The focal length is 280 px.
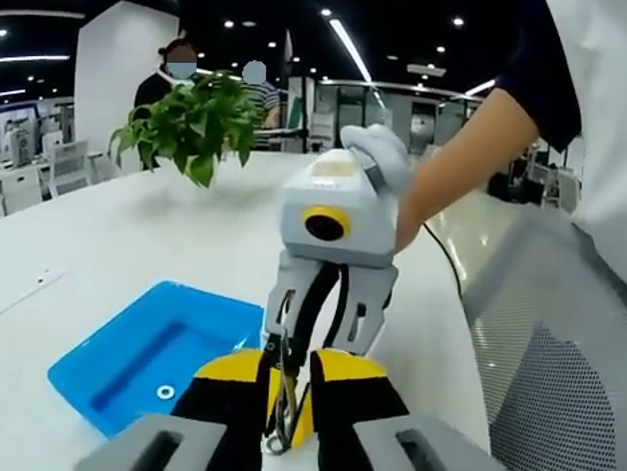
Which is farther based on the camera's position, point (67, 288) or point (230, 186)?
point (230, 186)

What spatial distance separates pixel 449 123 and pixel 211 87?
554.0 centimetres

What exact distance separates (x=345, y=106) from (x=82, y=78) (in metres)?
4.63

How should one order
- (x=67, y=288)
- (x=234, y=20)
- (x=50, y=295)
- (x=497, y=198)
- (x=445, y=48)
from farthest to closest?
(x=497, y=198), (x=445, y=48), (x=234, y=20), (x=67, y=288), (x=50, y=295)

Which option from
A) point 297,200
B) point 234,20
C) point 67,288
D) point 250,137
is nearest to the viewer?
point 297,200

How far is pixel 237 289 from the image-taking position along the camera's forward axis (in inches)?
13.94

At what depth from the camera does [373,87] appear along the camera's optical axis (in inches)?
194.88

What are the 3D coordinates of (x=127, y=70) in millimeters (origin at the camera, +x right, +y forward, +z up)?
(-2016, 2216, 1826)

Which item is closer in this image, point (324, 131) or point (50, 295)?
point (50, 295)

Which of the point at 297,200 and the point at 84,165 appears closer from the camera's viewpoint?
the point at 297,200

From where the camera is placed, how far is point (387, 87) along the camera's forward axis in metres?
4.90

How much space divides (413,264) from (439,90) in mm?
5687

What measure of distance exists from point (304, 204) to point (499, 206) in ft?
17.05

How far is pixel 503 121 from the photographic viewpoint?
0.22 m

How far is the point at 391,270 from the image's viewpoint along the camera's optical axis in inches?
7.16

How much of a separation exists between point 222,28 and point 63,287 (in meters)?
4.56

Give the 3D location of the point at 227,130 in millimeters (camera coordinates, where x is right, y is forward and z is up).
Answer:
(-194, 596, 241)

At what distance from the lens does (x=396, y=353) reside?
263 mm

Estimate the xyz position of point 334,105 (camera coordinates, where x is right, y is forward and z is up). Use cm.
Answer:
(46.7, 521.1, 259.0)

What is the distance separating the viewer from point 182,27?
9.026 feet

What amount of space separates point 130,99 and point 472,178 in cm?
334.6

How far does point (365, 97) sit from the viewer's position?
5050 millimetres

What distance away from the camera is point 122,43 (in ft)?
6.61
